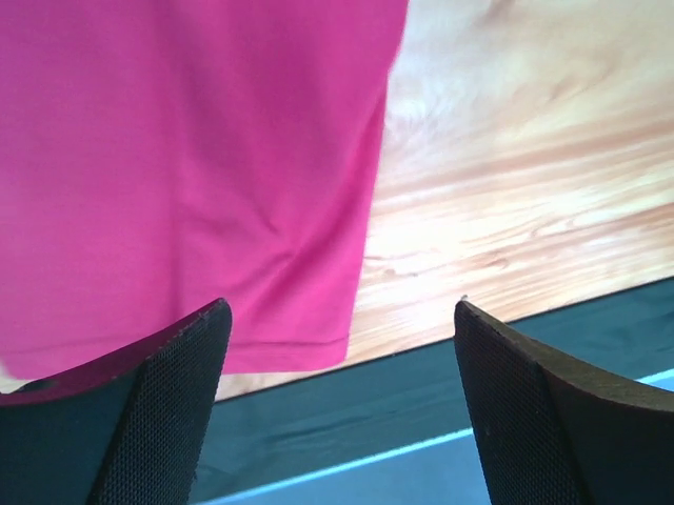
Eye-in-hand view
Question: How much is the distance from the surface at 99,428 to the surface at 220,32? [meters] Digits only.
Answer: 0.150

Question: Determine whether the surface at 531,65 is located at a distance greater than 0.5 m from the camera. (Y/N)
Answer: N

Question: Check if the surface at 502,484 is closer to camera than the surface at 99,428. (Y/N)
Answer: N

Question: What's the depth to the surface at 220,32? [meters] Digits only.
Answer: 0.161

Question: Ranking the surface at 189,329 and the surface at 6,124 by distance from the camera, which comes out farther?
Answer: surface at 6,124

Question: Is the separation between the surface at 104,429 and the camera under 0.09 m? (Y/N)
Answer: Y

